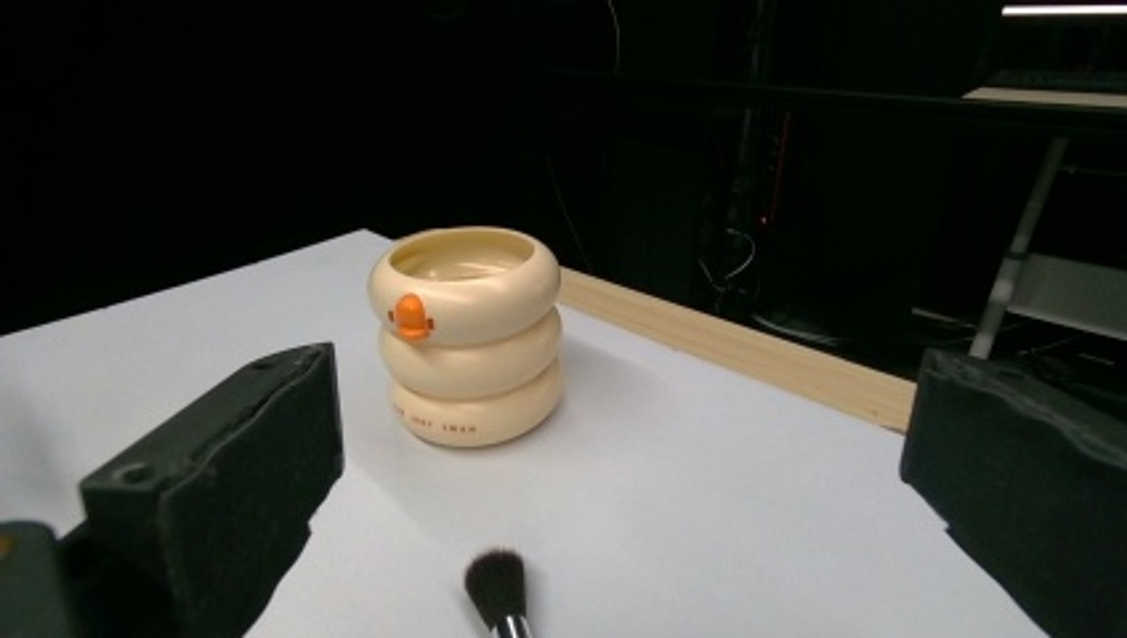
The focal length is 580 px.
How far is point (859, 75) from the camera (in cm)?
127.3
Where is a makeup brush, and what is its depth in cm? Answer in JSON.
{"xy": [495, 572], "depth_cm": 22.7}
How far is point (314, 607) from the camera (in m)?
0.24
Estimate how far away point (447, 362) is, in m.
0.29
